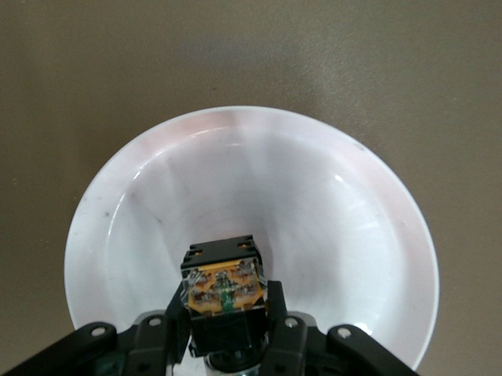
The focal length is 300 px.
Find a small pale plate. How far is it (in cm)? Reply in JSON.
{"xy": [337, 225], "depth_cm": 15.4}
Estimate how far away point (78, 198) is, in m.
0.17
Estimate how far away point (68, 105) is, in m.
0.16
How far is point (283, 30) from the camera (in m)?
0.14
